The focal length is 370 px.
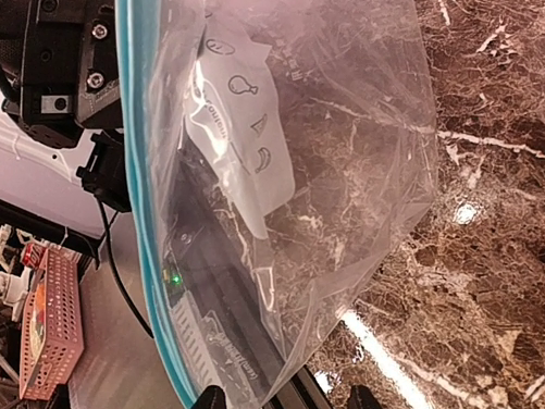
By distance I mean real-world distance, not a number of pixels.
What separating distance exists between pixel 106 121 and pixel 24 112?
0.155 feet

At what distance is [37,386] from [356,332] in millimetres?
662

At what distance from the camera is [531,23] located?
24.1cm

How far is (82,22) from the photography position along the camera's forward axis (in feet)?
0.449

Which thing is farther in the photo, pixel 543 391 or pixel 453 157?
pixel 453 157

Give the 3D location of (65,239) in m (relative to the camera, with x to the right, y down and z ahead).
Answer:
(-0.420, 0.069, 0.676)

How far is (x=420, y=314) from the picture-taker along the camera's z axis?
232mm

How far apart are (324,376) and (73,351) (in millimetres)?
536

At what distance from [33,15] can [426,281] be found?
278mm

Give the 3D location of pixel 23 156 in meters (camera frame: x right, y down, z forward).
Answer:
(-0.310, -0.062, 0.391)

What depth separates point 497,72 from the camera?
25.3 cm

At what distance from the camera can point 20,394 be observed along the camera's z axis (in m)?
0.568

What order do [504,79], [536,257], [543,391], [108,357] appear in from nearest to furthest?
[543,391]
[536,257]
[504,79]
[108,357]

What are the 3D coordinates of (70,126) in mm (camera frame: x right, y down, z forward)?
(-103, -40, 168)

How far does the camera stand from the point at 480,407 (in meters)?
0.177

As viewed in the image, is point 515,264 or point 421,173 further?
point 421,173

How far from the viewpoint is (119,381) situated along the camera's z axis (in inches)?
18.44

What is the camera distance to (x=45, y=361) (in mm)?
554

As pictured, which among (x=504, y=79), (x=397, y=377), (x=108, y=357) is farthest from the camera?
(x=108, y=357)

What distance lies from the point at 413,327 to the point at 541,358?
0.090 m

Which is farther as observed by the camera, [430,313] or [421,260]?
[421,260]

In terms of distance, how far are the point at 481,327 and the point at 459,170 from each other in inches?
4.56

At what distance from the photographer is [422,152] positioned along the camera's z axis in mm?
278
